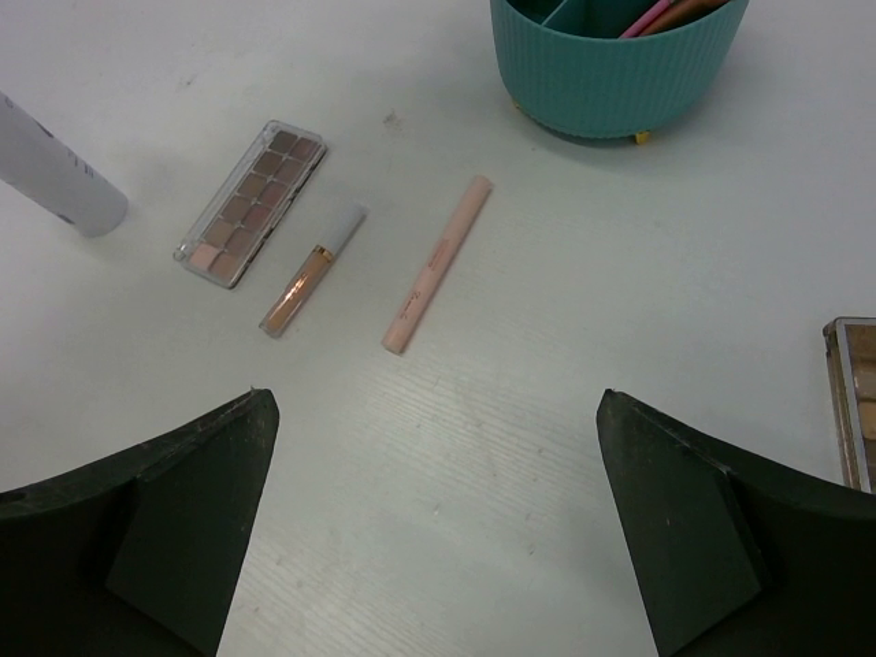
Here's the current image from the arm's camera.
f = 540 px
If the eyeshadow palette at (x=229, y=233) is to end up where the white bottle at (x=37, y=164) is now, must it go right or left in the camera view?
left
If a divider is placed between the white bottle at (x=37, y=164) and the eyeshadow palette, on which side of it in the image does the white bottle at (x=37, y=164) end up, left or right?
left
